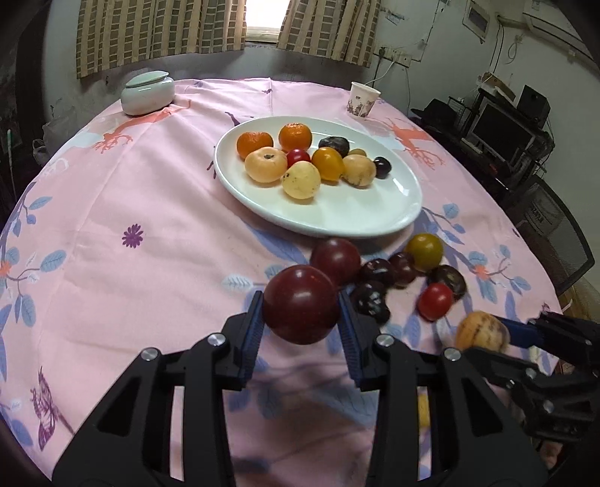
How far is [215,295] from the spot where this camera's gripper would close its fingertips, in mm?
71

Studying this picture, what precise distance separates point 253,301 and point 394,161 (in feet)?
0.978

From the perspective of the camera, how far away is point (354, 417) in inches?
4.56

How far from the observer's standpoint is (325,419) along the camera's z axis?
0.113m

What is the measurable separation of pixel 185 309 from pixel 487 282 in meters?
0.327

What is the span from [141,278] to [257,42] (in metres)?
1.175

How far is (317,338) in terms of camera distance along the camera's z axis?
106 mm

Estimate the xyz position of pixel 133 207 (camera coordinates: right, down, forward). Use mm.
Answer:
(-180, -33, 200)

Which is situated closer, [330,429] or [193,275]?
[330,429]

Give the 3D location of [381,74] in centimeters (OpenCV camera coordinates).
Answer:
(46.4, -92.8, 100.7)

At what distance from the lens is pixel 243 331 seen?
0.282 ft

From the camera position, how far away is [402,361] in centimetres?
6.4

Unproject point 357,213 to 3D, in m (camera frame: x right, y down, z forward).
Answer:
(0.063, -0.026, 0.247)

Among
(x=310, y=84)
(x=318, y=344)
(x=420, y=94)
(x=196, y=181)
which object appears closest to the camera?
(x=318, y=344)

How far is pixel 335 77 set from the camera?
39.73 inches

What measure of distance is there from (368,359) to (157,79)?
58.3 cm

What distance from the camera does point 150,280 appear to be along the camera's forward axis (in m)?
0.156

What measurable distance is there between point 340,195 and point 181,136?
26.3cm

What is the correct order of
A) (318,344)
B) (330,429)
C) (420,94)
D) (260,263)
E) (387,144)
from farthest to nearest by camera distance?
(420,94) → (387,144) → (260,263) → (318,344) → (330,429)

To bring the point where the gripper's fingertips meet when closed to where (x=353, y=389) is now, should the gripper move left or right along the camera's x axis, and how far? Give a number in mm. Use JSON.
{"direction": "right", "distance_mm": 37}

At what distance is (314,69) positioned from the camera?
0.963m

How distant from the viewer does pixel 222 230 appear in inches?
8.03

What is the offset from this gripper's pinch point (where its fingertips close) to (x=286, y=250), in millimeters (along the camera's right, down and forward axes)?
(-11, -24, 70)

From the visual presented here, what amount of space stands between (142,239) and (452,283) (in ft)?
0.975

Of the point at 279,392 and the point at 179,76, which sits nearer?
the point at 279,392

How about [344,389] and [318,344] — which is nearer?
[344,389]

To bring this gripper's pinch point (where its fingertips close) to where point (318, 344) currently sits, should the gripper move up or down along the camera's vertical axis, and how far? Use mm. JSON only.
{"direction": "down", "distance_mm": 40}
